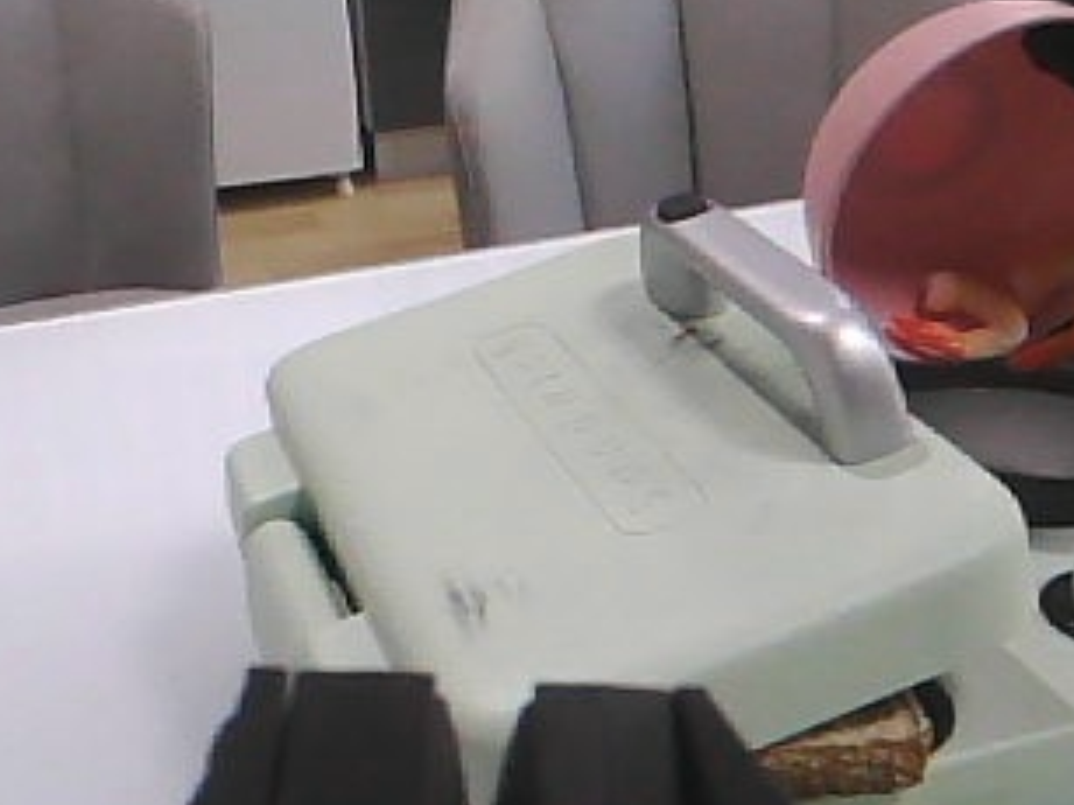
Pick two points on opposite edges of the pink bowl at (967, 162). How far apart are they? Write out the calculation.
Actual size ≈ 10.1 cm
Edges: (942, 13), (1013, 277)
Size in pixels = √((1013 - 942)² + (277 - 13)²) = 273 px
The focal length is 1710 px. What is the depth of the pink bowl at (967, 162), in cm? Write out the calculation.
Depth = focal length × actual size / size in pixels = 1710 × 10.1 / 273 = 63.3 cm
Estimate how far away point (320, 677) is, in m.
0.11
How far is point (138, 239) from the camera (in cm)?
178.4
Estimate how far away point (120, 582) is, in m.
0.67
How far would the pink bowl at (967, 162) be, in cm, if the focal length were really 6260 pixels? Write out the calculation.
Depth = focal length × actual size / size in pixels = 6260 × 10.1 / 273 = 231.6 cm
